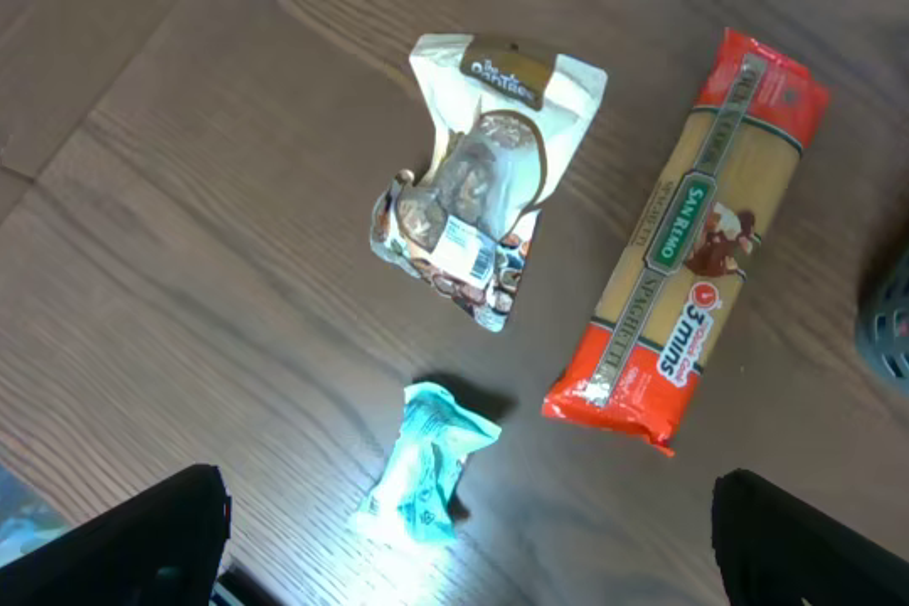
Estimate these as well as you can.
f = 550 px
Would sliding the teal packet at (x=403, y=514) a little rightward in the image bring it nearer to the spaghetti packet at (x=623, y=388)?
yes
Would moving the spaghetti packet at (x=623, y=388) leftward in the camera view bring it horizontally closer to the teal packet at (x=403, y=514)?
yes
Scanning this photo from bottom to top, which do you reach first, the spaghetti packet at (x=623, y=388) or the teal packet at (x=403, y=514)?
the teal packet
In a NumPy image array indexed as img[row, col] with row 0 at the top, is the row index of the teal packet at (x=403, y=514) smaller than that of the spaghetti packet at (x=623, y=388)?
no
